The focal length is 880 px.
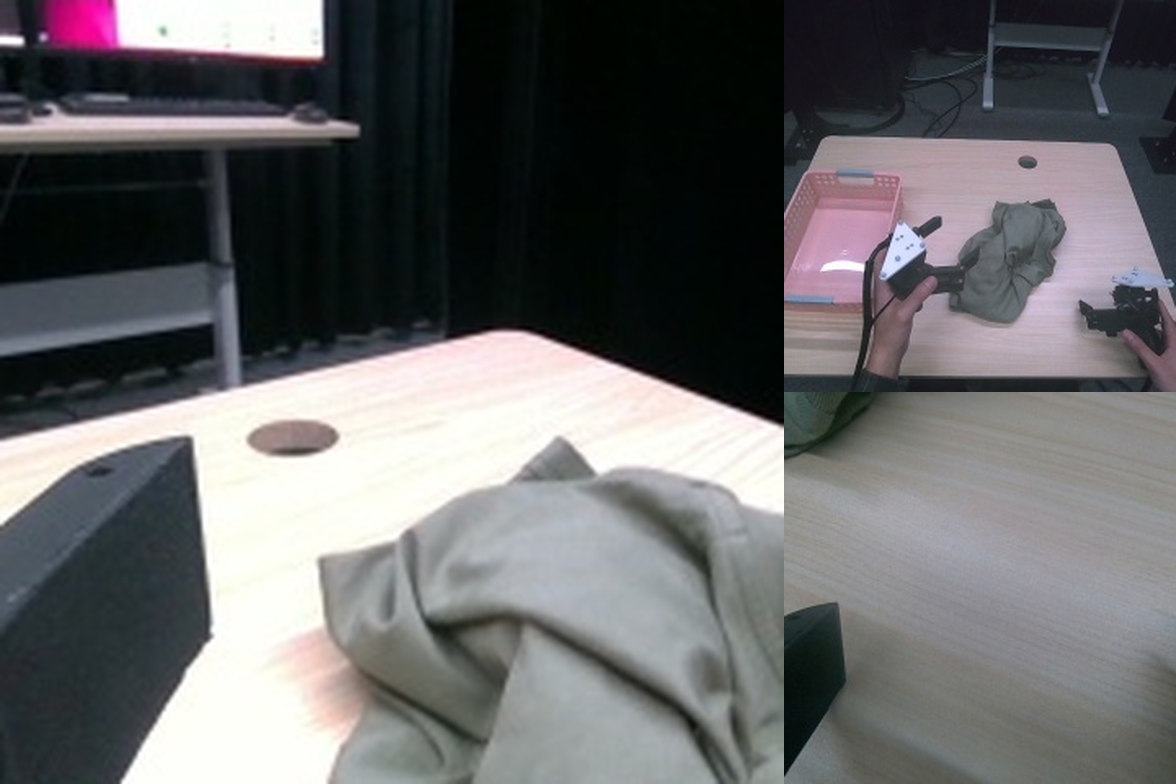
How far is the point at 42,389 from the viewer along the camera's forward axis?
2.40m

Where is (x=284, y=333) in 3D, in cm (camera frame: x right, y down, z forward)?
(-30.7, -17.2, 268.2)

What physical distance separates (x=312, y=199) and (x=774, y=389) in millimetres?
1561

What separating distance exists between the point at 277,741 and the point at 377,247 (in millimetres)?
2543

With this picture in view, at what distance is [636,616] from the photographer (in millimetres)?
230

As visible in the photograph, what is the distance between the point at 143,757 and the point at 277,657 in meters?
0.06

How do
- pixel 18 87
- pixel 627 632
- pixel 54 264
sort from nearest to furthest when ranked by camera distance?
pixel 627 632 < pixel 18 87 < pixel 54 264

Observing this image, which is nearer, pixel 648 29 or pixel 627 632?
pixel 627 632

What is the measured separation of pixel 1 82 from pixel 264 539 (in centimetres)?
183.2

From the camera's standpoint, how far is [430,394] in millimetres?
563

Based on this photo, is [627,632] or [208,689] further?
[208,689]

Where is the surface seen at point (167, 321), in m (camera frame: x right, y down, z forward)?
(-0.526, -0.168, 2.193)

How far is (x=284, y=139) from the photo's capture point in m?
1.77

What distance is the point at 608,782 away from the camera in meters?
0.19

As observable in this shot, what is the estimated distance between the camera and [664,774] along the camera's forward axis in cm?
19.1

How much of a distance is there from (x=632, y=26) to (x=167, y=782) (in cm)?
163.2

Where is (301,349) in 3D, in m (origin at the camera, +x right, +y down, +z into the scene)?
(-0.264, -0.127, 2.725)

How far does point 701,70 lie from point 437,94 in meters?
1.35

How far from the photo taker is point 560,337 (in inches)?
70.40

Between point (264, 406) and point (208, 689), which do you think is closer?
point (208, 689)

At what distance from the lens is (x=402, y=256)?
2.83 m

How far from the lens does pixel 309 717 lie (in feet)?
0.97

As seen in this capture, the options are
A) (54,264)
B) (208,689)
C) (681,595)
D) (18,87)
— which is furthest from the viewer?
(54,264)
